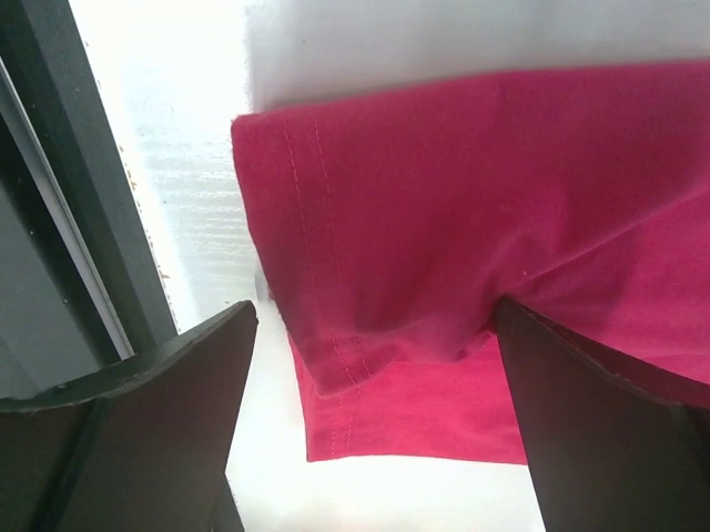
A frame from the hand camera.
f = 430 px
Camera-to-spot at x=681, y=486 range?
6.2 cm
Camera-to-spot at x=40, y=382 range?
18.8 cm
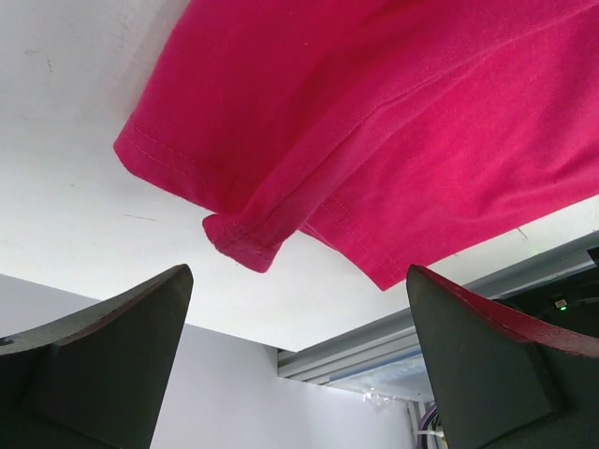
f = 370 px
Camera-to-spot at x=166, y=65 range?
12.6 cm
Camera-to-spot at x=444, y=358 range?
11.1 cm
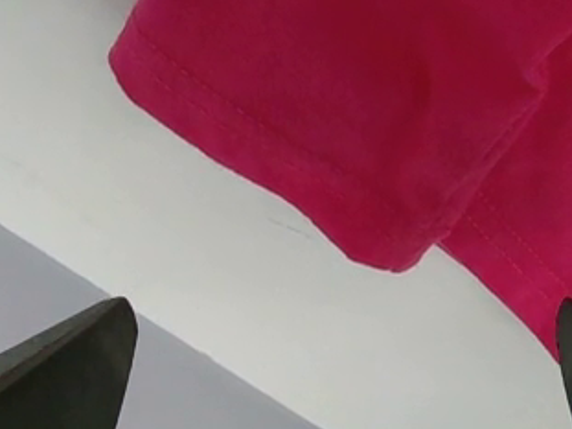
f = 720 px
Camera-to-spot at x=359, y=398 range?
33.1 cm
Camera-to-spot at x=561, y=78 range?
16.5 cm
